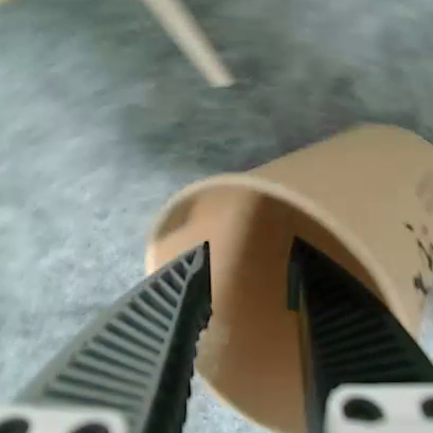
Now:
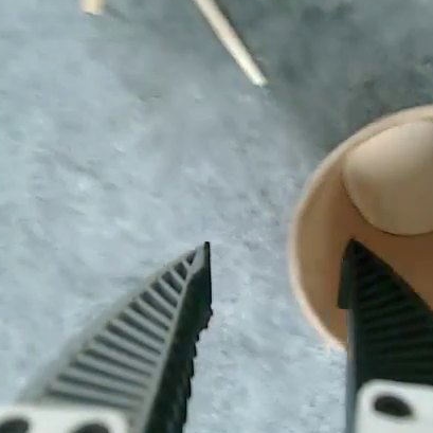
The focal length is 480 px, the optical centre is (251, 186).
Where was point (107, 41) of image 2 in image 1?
[12, 38]
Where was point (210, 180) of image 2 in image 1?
[165, 195]
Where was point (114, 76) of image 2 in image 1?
[27, 82]
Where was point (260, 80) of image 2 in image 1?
[227, 80]
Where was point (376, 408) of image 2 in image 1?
on the gripper
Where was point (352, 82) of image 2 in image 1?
[329, 78]
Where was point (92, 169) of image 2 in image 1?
[10, 193]
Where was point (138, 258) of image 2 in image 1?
[82, 281]
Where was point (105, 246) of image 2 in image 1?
[38, 272]
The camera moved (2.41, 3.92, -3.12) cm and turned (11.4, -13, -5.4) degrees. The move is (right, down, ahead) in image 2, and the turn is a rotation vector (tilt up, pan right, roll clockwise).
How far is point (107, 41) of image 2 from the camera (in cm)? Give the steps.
In image 1: (12, 38)
Lens distortion: small
Corrected for the turn = (12, 38) rotated by (-11.4, 13, 5.4) degrees = (152, 131)
Shift in y = 131 - 41 = 90 px
Pixels from centre = 131 - 186 = -55 px
Depth = (focal length * move down - pixels from centre * move ahead) / shift = (480 * 3.92 - (-55) * (-3.12)) / 90 = (1881.6 - 171.6) / 90 = 1710 / 90 = 19.0 cm
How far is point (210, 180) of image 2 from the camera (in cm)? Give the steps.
In image 1: (165, 195)
Lens distortion: small
Corrected for the turn = (165, 195) rotated by (-11.4, 13, 5.4) degrees = (269, 288)
Shift in y = 288 - 180 = 108 px
Pixels from centre = 288 - 186 = 102 px
Depth = (focal length * move down - pixels from centre * move ahead) / shift = (480 * 3.92 - 102 * (-3.12)) / 108 = (1881.6 - (-318.24)) / 108 = 2199.84 / 108 = 20.4 cm
